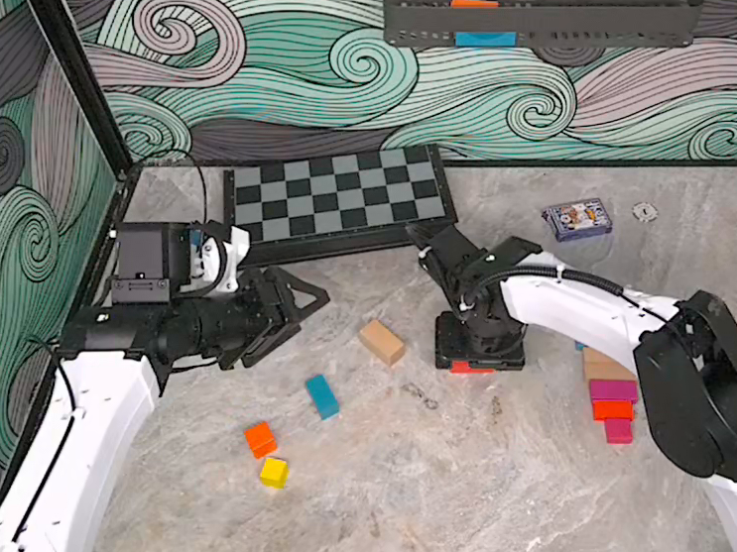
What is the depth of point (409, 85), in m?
1.169
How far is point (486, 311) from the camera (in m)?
0.754
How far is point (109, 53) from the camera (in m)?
1.115
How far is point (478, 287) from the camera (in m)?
0.739
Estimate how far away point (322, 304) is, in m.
0.767
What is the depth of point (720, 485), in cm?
59.0
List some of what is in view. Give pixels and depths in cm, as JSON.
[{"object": "teal small block", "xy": [326, 402], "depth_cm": 94.0}, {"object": "orange cube block", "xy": [260, 439], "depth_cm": 89.6}]
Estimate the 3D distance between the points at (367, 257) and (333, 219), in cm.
7.8
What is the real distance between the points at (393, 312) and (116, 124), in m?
0.582
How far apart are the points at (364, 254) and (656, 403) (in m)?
0.610
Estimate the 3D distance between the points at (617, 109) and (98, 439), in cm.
95.7
